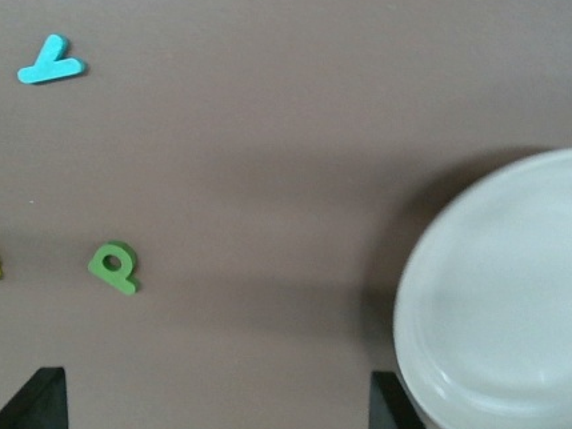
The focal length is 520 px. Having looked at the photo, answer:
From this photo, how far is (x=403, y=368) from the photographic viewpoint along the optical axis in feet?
1.042

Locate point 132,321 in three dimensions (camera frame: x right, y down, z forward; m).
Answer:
(-0.098, 0.068, 0.326)

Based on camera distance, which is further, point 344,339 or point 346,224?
point 344,339

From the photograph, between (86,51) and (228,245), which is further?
(228,245)

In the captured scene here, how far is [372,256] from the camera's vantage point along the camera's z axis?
0.322 metres

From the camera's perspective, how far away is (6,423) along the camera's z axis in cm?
11.7

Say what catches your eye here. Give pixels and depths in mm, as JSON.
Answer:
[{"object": "beige plate", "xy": [547, 299], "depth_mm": 332}]

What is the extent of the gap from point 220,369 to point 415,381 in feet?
0.404

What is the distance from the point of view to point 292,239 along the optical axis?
1.036 feet

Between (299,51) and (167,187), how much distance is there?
10.9cm

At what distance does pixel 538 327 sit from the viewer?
337 millimetres

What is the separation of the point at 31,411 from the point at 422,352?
25.6 cm

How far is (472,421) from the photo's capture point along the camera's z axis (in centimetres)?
34.2

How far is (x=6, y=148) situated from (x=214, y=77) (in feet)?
0.422

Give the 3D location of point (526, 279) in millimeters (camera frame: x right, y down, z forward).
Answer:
(147, 40, 327)

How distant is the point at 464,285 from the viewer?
0.325 metres

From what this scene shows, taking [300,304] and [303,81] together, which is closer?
[303,81]

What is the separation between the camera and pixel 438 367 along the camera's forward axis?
336mm
